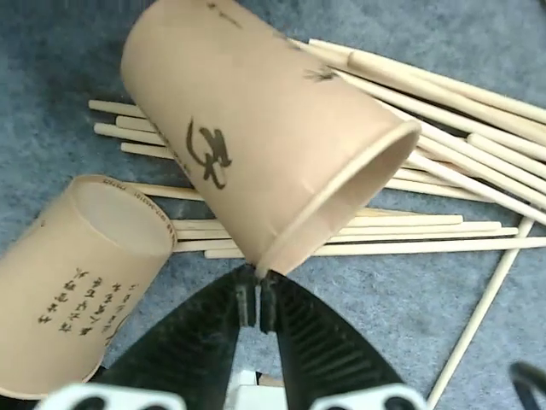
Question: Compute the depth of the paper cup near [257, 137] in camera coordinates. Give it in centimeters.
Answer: 10.6

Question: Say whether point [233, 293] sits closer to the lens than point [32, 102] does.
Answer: yes

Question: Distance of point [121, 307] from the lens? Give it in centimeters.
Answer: 17.2

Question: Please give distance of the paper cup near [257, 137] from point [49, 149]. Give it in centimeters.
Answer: 14.4

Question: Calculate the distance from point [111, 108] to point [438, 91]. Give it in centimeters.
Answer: 15.3

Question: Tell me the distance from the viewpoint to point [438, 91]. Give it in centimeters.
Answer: 17.5

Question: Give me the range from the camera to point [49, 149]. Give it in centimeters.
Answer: 19.7

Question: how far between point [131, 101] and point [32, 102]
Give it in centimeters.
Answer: 4.9

